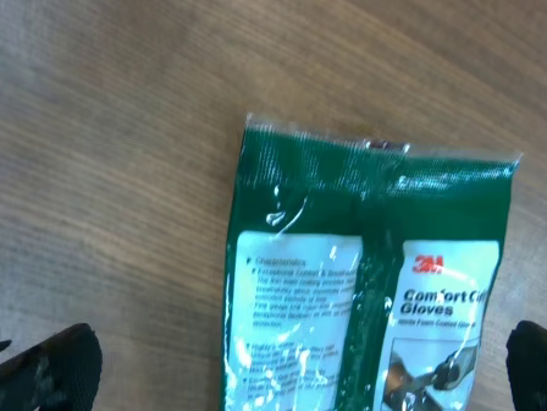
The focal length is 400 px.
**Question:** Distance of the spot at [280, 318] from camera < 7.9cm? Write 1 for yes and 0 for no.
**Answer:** 0

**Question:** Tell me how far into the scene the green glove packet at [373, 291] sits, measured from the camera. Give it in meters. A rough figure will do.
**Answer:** Approximately 0.17m.

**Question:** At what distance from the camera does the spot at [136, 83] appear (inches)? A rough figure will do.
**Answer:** Approximately 6in.

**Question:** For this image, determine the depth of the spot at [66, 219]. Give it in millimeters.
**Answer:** Approximately 153mm.

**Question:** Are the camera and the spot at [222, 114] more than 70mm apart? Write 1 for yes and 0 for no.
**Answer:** 1

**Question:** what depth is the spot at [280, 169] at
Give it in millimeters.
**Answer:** Approximately 155mm.

